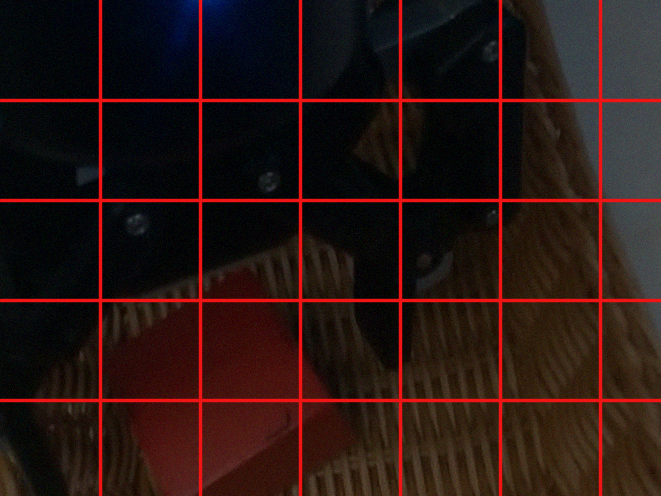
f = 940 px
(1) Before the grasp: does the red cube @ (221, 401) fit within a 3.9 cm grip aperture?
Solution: no
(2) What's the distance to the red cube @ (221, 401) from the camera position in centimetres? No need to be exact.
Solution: 25 cm
